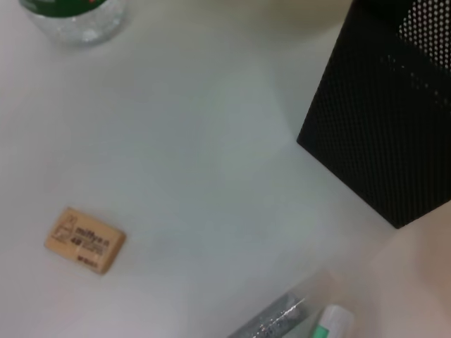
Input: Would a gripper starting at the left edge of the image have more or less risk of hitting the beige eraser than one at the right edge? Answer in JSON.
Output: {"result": "more"}
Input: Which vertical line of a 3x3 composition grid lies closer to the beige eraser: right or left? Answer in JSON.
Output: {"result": "left"}
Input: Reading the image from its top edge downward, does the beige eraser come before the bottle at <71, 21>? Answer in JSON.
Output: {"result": "no"}
